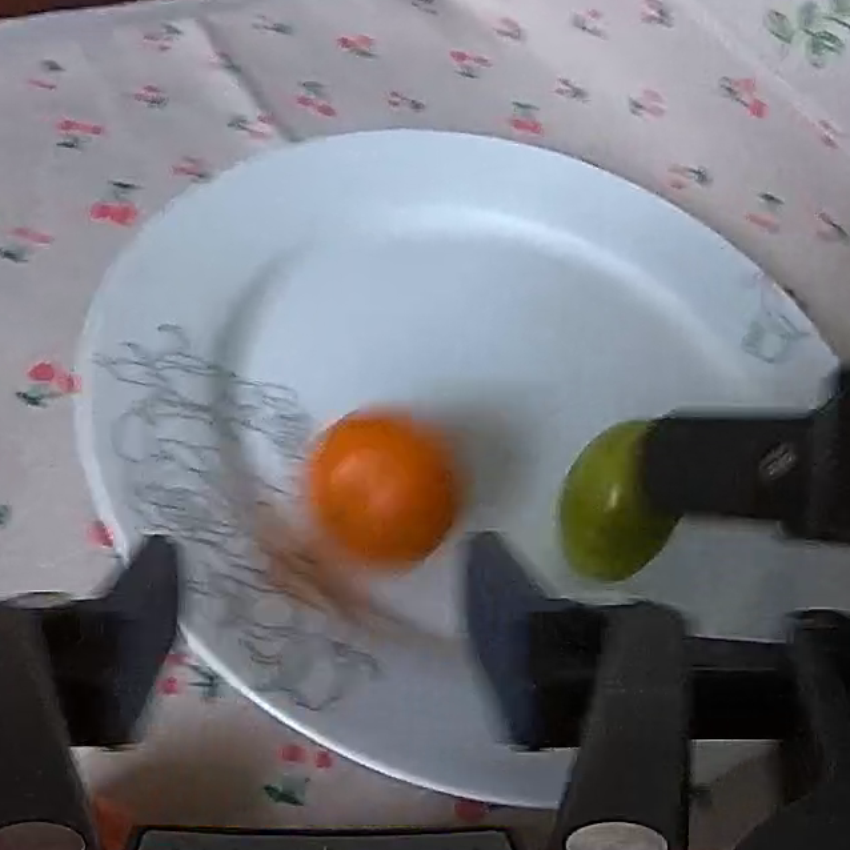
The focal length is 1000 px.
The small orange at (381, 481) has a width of 0.03 meters.
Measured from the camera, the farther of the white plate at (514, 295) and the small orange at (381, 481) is the white plate.
